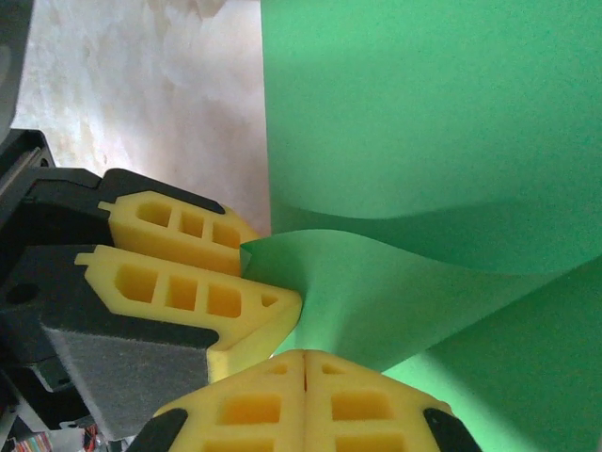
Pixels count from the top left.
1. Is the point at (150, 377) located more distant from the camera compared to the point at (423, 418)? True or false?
true
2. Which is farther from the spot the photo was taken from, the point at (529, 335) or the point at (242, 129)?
point at (242, 129)
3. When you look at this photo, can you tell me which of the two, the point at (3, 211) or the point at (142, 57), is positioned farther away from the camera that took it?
point at (142, 57)
